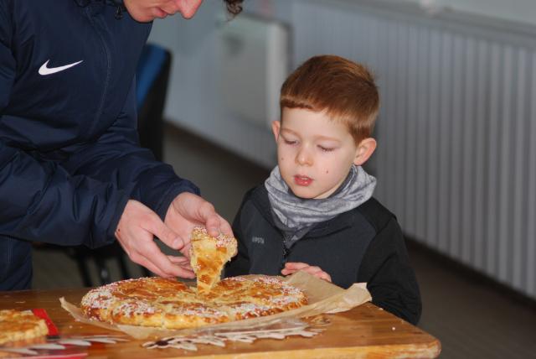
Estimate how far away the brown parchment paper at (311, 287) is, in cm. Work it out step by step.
Opposite edges: (74, 319), (367, 287)
Physical size: about 35.7 cm
Apparent size = sqrt((367 - 74)^2 + (319 - 287)^2) = 295 px
Focal length: about 1510 px
Distance from the camera = focal length * physical size / apparent size = 1510 * 35.7 / 295 = 182.7 cm
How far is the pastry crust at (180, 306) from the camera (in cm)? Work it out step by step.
Opposite edges: (80, 304), (308, 301)
Physical size: about 27.5 cm
Apparent size = sqrt((308 - 80)^2 + (304 - 301)^2) = 228 px
Distance from the camera = focal length * physical size / apparent size = 1510 * 27.5 / 228 = 182.1 cm
